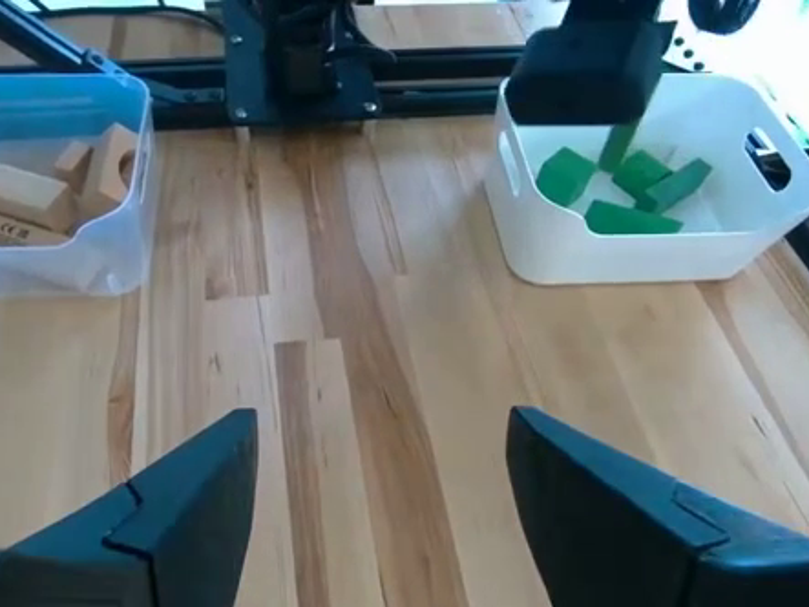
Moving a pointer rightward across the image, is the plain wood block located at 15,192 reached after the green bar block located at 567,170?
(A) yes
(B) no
B
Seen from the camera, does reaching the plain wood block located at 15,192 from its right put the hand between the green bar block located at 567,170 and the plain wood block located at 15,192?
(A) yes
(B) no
A
